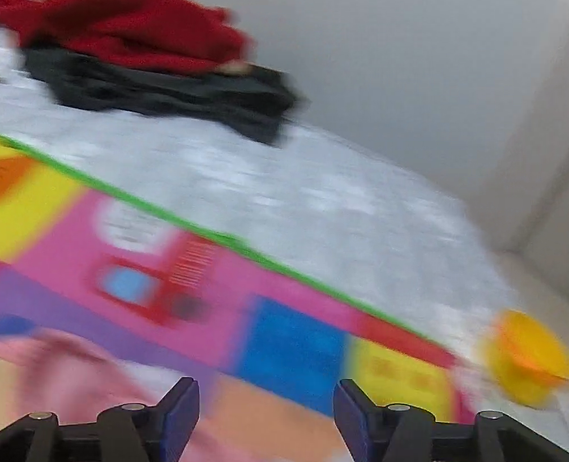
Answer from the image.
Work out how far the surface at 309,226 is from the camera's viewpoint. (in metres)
0.567 metres
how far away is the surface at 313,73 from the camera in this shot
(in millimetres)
1088 millimetres
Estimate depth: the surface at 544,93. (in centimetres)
97.2 centimetres
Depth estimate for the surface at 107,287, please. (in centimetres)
31.8 centimetres
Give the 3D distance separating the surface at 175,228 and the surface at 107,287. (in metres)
0.110 metres
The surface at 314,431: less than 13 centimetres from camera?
no
